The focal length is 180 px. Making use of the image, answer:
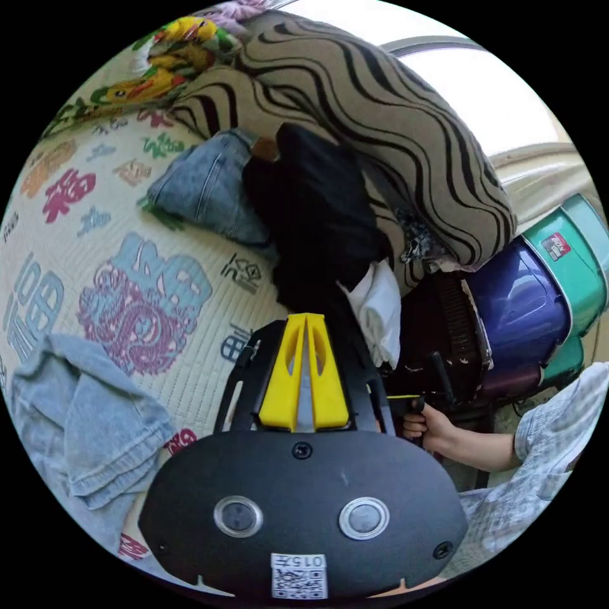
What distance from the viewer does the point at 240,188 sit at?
11.71 inches

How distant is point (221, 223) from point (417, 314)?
70.4 centimetres

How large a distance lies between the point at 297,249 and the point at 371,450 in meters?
0.347

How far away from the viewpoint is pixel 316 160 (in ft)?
0.836

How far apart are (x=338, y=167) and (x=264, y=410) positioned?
14.93 inches

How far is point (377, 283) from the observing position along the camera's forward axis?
14.19 inches

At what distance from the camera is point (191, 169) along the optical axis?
228 millimetres

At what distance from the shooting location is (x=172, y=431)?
0.528ft

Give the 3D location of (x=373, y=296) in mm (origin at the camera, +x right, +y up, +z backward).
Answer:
(137, 28, -347)

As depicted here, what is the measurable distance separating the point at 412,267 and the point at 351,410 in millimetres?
709

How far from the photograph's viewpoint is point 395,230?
52.2 centimetres

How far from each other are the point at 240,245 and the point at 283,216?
12.1 cm

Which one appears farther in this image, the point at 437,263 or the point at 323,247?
the point at 437,263

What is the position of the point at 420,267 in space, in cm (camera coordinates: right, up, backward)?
(46.1, 17.4, -62.1)

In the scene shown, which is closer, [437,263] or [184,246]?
[184,246]

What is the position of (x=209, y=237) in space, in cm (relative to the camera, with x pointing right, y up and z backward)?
(-19.9, 15.0, -31.8)

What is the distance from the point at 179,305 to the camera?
246 millimetres

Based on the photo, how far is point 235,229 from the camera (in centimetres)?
32.4

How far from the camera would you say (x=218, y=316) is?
0.291 meters

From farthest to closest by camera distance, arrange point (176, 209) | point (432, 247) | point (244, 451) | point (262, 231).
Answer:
point (432, 247)
point (262, 231)
point (176, 209)
point (244, 451)

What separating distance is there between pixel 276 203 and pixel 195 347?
301 millimetres

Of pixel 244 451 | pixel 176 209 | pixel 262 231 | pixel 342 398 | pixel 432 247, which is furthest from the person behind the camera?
pixel 432 247
